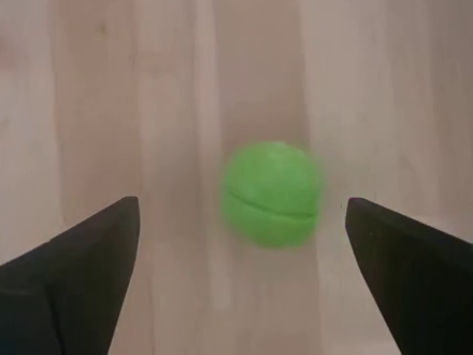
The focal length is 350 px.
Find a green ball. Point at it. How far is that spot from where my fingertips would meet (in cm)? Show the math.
Where the fingertips would meet: pixel (236, 217), depth ~ 10.9 cm
Green ball: pixel (272, 187), depth ~ 15.3 cm
Ahead = object depth - fingertip depth = 15.3 - 10.9 = 4.4 cm
Right of the fingertips ~ 2.0 cm
Down from the fingertips ~ -0.5 cm
Straight-line distance = sqrt(ahead**2 + right**2 + down**2) = sqrt(4.4**2 + 2.0**2 + (-0.5)**2) = 4.9 cm
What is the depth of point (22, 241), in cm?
19.8
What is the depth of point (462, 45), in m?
0.19
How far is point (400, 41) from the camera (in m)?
0.19
